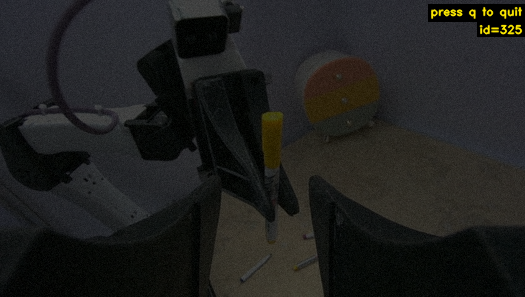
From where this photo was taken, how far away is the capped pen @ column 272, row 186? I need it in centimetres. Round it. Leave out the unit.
19
